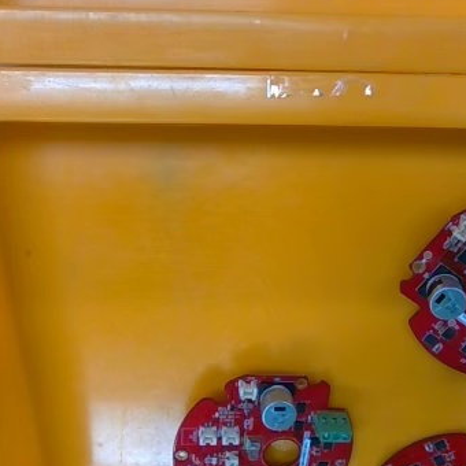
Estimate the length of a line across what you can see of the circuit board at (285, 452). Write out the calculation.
True span ≈ 8.9 cm
Edge pixels: (174, 452), (350, 452)
Apparent span = 350 - 174 = 176 px
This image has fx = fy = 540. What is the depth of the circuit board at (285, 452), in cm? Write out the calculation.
Distance from the camera = focal length · true span / apparent span = 540 · 8.9 / 176 = 27.3 cm
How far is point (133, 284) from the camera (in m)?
0.248
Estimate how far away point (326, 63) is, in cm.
15.7
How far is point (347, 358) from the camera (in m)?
0.264
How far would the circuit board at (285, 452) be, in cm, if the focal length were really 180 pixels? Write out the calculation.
Distance from the camera = focal length · true span / apparent span = 180 · 8.9 / 176 = 9.1 cm
